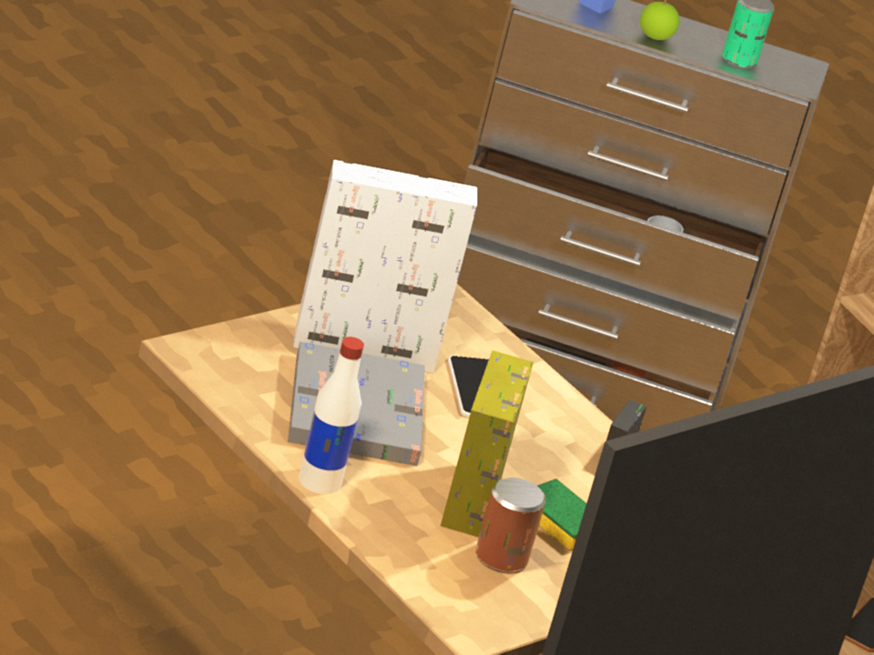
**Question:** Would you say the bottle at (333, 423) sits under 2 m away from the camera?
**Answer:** no

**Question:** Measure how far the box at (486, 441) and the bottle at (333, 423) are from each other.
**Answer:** approximately 0.21 m

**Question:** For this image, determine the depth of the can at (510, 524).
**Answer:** approximately 4.42 m

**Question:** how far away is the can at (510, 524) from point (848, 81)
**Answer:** approximately 3.45 m

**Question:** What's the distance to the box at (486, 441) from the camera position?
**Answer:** approximately 4.44 m

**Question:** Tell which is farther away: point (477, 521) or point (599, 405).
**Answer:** point (599, 405)

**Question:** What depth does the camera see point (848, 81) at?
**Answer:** approximately 7.66 m

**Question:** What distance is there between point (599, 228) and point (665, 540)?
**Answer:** approximately 1.98 m

